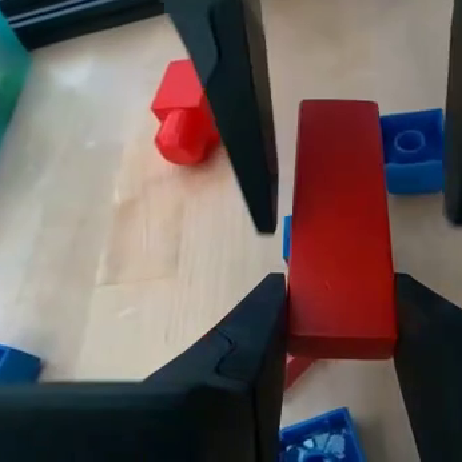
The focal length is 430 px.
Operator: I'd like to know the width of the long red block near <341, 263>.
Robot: I'd put it at 2.3 centimeters.
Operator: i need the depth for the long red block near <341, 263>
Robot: Approximately 10.0 centimeters.
